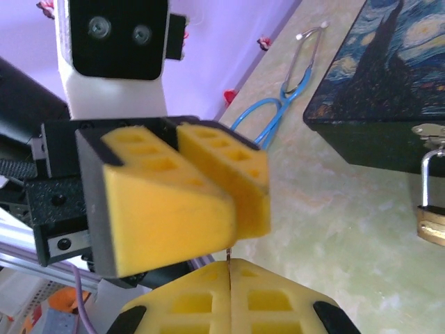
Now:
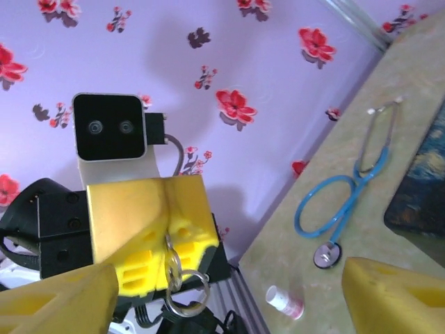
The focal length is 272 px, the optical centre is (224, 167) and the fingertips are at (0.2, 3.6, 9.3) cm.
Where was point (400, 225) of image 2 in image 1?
[315, 119]
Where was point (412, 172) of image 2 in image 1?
[329, 75]
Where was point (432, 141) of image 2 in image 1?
[348, 47]
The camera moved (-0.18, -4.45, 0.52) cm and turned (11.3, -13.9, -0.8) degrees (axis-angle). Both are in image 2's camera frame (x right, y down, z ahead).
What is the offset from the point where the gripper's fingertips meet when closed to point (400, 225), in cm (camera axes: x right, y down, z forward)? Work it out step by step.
In image 1: (315, 119)
Lens distortion: small
Without the rotation = (315, 119) rotated by (-11.3, 13.9, 0.8) degrees = (395, 173)
Disparity in y = 173 - 225 = -52 px
Pixels from centre = 173 - 167 = 6 px
Depth = (focal length · move down - pixels from centre · move ahead) / disparity = (272 · (-4.45) - 6 · 0.52) / (-52) = (-1210.4 - 3.12) / (-52) = -1213.52 / (-52) = 23.3 cm
Right of the camera ≈ 15.3 cm
Down from the camera ≈ 5.0 cm
From the fingertips = (right, down, depth) - fingertips = (15.3, 5.0, 23.3) - (0.2, 3.6, 9.3) = (15.1, 1.4, 14.0) cm
Between the fingers? no
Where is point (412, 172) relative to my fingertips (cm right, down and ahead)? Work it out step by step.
In image 1: (329, 75)
Lens distortion: small
Without the rotation = (329, 75) rotated by (-11.3, 13.9, 0.8) degrees = (408, 126)
Disparity in y = 126 - 172 = -46 px
Pixels from centre = 126 - 167 = -41 px
Depth = (focal length · move down - pixels from centre · move ahead) / disparity = (272 · (-4.45) - (-41) · 0.52) / (-46) = (-1210.4 - (-21.32)) / (-46) = -1189.08 / (-46) = 25.8 cm
Right of the camera ≈ 18.1 cm
Down from the camera ≈ 0.5 cm
From the fingertips = (right, down, depth) - fingertips = (18.1, 0.5, 25.8) - (0.2, 3.6, 9.3) = (17.9, -3.1, 16.5) cm
Between the fingers? no
